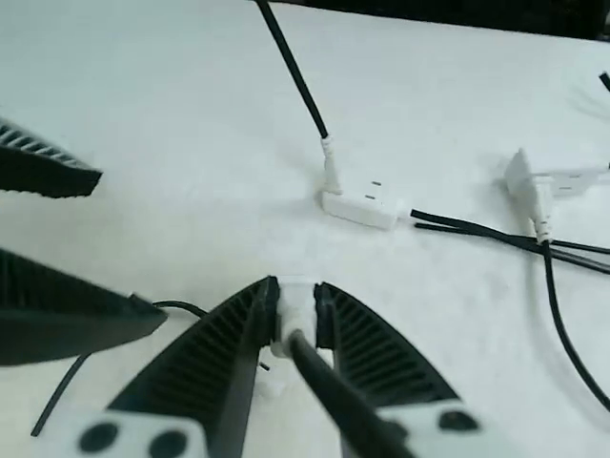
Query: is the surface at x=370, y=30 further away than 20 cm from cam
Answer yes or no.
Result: yes
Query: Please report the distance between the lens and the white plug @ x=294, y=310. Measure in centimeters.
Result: 12.3
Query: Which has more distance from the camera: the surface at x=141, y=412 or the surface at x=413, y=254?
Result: surface at x=413, y=254
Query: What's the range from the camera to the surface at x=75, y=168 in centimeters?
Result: 14.6
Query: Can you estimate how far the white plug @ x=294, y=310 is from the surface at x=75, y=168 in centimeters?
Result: 9.0
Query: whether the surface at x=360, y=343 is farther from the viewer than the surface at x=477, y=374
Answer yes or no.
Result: no
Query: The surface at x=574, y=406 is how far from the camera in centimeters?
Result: 21.1
